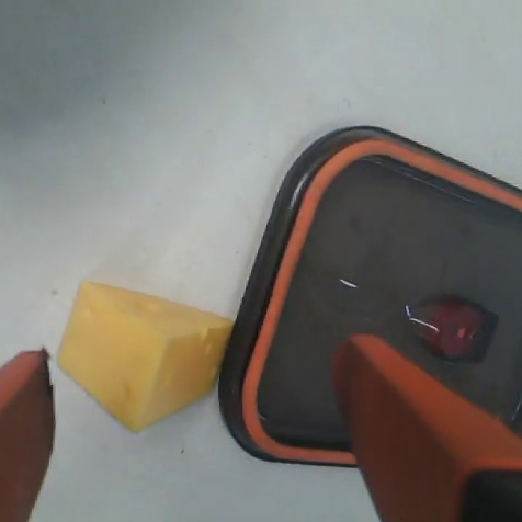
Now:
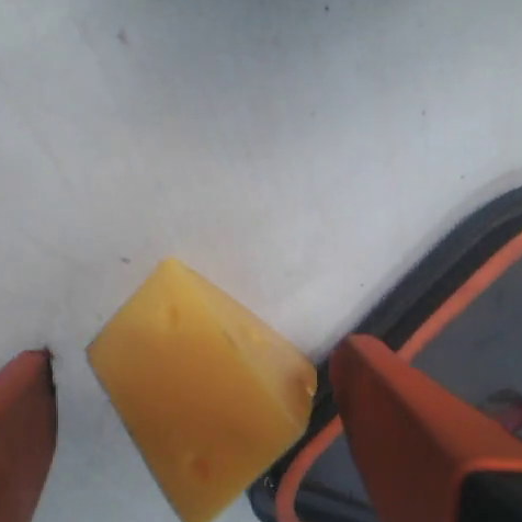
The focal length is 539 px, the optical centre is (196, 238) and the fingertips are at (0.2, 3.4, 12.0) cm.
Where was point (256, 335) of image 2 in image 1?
[151, 305]
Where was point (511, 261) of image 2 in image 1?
[317, 199]
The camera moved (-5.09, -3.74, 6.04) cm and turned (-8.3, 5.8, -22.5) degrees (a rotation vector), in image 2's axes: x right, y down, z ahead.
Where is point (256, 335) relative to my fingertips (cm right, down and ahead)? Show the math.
Match in image 1: (151, 305)
Lens distortion: small
Corrected for the turn = (151, 305) rotated by (8.3, -5.8, 22.5) degrees = (90, 196)
Disparity in x = 90 − 256 = -166 px
Pixels from centre = 90 − 196 = -106 px
Depth = (focal length × move right − pixels from centre × move ahead) ÷ disparity = (539 × (-5.09) − (-106) × 6.04) ÷ (-166) = (-2743.51 − (-640.24)) ÷ (-166) = -2103.27 ÷ (-166) = 12.7 cm
Right of the camera = (x − centre x) × depth ÷ focal length = (256 − 196) × 12.7 ÷ 539 = 1.4 cm
Down from the camera = (y − centre y) × depth ÷ focal length = (335 − 238) × 12.7 ÷ 539 = 2.3 cm
From the fingertips = (right, down, depth) − fingertips = (1.4, 2.3, 12.7) − (0.2, 3.4, 12.0) = (1.2, -1.1, 0.7) cm
Would the fingertips close on that exact spot? maybe
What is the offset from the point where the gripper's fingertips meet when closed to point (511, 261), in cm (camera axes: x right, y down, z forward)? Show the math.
Match in image 1: (317, 199)
Lens distortion: small
Corrected for the turn = (317, 199) rotated by (8.3, -5.8, 22.5) degrees = (284, 162)
Disparity in x = 284 − 511 = -227 px
Pixels from centre = 284 − 196 = 88 px
Depth = (focal length × move right − pixels from centre × move ahead) ÷ disparity = (539 × (-5.09) − 88 × 6.04) ÷ (-227) = (-2743.51 − 531.52) ÷ (-227) = -3275.03 ÷ (-227) = 14.4 cm
Right of the camera = (x − centre x) × depth ÷ focal length = (511 − 196) × 14.4 ÷ 539 = 8.4 cm
Down from the camera = (y − centre y) × depth ÷ focal length = (261 − 238) × 14.4 ÷ 539 = 0.6 cm
From the fingertips = (right, down, depth) − fingertips = (8.4, 0.6, 14.4) − (0.2, 3.4, 12.0) = (8.2, -2.8, 2.4) cm
Would the fingertips close on that exact spot? no
